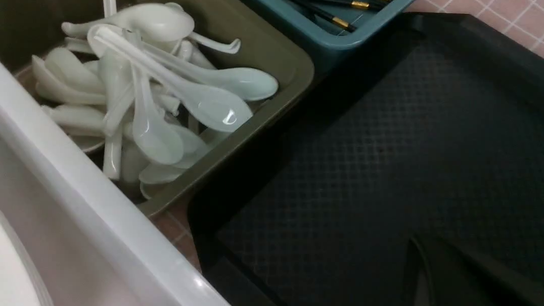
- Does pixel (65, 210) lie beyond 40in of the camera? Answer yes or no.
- No.
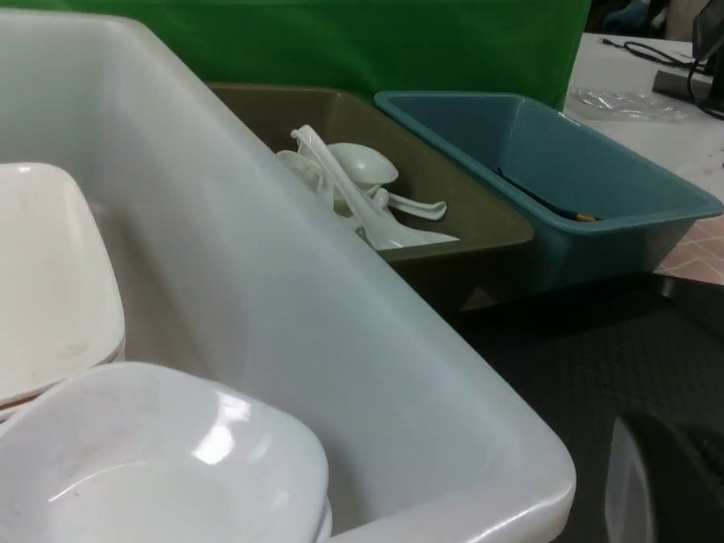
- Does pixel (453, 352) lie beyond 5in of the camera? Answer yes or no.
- Yes.
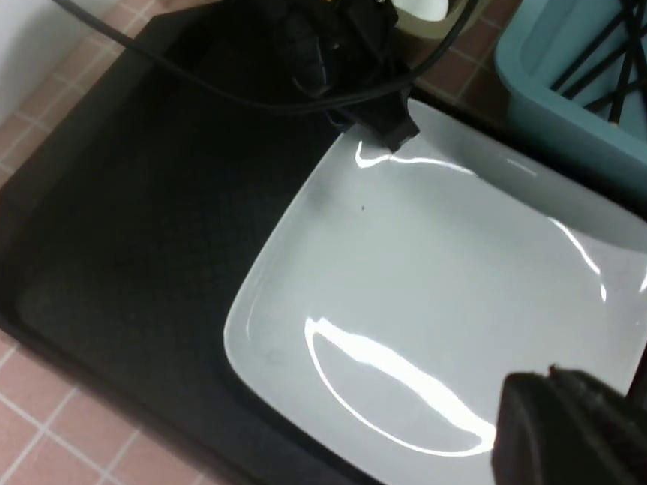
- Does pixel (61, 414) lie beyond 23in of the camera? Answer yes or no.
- No.
